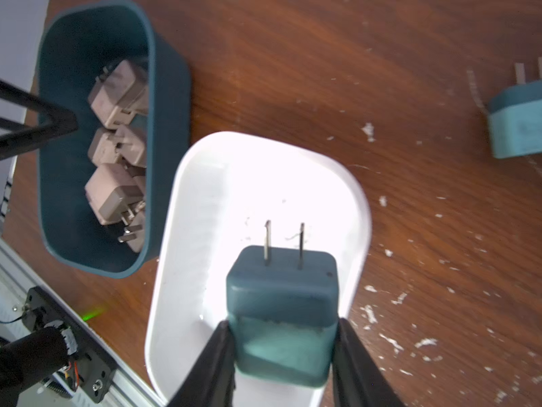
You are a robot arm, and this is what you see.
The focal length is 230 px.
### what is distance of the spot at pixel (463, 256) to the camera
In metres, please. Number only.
0.192

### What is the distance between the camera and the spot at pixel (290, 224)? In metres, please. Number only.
0.234

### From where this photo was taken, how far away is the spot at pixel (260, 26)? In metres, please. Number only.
0.232

